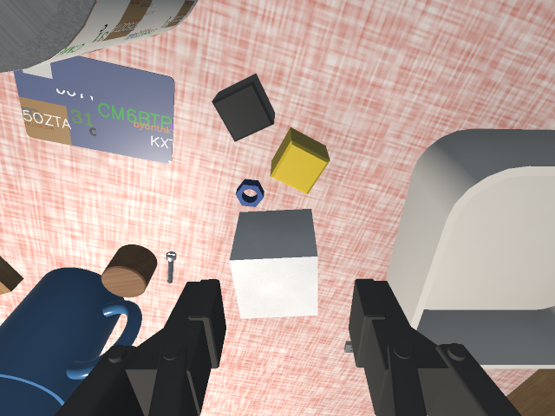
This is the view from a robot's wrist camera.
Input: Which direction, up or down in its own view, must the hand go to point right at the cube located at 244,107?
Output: Up.
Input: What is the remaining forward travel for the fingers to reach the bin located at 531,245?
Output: 10.9 cm.
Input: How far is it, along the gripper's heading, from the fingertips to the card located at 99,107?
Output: 10.5 cm.
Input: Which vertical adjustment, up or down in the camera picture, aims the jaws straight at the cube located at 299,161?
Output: Up.
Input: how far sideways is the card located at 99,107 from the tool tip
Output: Left by 10.9 cm.
